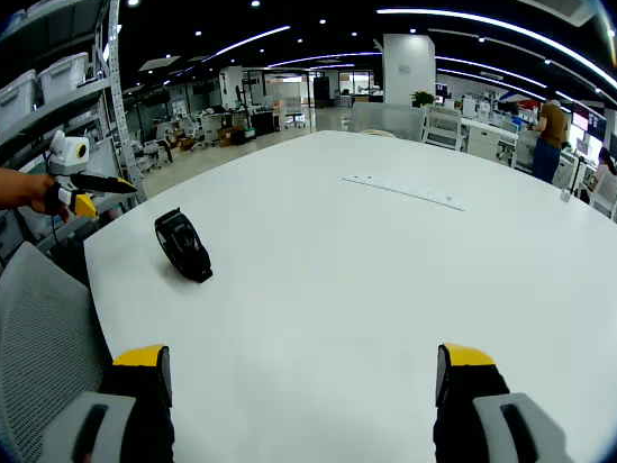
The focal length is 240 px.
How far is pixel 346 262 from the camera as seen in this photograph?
12.60 inches

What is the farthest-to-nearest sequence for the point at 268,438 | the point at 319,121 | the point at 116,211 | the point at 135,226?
the point at 319,121
the point at 116,211
the point at 135,226
the point at 268,438

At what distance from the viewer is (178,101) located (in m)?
5.049

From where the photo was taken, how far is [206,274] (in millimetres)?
302

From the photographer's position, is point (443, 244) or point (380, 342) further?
point (443, 244)

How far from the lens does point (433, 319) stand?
22.7 centimetres

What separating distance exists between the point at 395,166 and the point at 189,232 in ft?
1.896

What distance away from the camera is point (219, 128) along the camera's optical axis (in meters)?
4.588

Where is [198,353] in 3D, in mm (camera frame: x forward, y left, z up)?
(208, 116, -128)

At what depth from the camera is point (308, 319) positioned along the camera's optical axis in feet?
0.804

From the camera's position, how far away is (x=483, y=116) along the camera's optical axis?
12.331 feet

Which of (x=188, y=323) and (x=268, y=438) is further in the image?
(x=188, y=323)

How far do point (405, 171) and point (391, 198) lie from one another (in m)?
0.190

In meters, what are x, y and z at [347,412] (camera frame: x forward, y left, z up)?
(0.156, -0.034, -0.153)

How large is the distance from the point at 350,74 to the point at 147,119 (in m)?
5.352

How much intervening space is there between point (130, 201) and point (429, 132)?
2.986 m

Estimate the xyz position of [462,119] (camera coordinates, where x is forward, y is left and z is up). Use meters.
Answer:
(2.435, -2.061, 1.509)

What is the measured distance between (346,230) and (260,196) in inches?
8.96

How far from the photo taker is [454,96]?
14.937 feet

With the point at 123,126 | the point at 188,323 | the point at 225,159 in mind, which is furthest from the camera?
the point at 225,159

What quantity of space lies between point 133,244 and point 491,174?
3.410 feet

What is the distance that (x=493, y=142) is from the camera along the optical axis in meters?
2.111
